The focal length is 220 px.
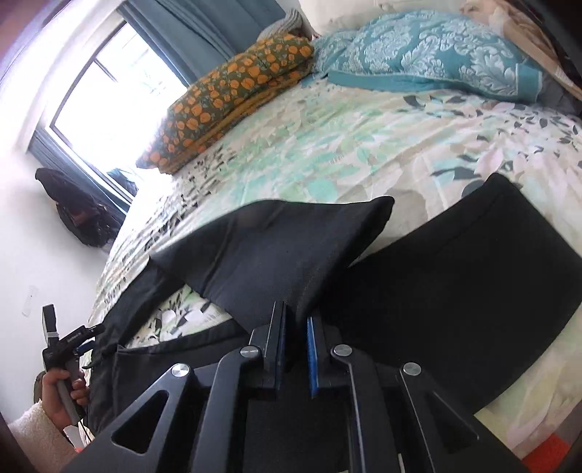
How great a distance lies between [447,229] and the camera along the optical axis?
0.477 ft

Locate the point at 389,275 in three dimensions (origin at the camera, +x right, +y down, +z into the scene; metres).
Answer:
(0.070, 0.020, 0.156)

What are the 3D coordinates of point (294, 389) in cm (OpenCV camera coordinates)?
(0.0, 10.3, 14.3)

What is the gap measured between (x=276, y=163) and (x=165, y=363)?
38.4 cm

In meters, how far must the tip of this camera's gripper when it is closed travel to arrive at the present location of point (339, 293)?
0.05

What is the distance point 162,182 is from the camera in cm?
107.9

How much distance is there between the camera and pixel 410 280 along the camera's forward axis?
0.14 metres

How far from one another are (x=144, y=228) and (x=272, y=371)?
880 millimetres

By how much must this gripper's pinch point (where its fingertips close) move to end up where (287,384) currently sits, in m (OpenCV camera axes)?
(-0.006, 0.065, 0.019)

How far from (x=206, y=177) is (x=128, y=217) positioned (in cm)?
99.7

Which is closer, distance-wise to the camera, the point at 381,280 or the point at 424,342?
the point at 424,342

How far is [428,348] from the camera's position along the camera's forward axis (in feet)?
0.36

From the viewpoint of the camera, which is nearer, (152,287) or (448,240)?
(448,240)

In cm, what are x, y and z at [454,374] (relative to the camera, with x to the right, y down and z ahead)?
(9.5, 7.4, 9.2)

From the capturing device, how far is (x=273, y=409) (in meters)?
0.14

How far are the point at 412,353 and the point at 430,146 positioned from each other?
0.23 meters

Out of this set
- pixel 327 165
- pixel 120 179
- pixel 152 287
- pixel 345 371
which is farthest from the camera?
pixel 120 179

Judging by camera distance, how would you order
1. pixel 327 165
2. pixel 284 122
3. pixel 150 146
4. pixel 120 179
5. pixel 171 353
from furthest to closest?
pixel 120 179
pixel 150 146
pixel 284 122
pixel 327 165
pixel 171 353

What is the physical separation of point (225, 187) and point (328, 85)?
1.551 feet

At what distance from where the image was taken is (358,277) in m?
0.17

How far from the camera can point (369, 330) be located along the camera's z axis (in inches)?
5.57

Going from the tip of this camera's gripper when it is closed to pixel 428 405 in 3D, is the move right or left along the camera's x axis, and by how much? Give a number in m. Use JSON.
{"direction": "right", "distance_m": 0.040}

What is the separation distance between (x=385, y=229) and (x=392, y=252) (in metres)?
0.03

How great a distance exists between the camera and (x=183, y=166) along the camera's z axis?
95.1 centimetres

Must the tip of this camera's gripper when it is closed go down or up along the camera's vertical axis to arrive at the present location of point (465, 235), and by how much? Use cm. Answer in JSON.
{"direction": "up", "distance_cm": 4.7}

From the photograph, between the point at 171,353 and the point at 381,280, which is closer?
the point at 381,280

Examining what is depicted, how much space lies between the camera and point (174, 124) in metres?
0.76
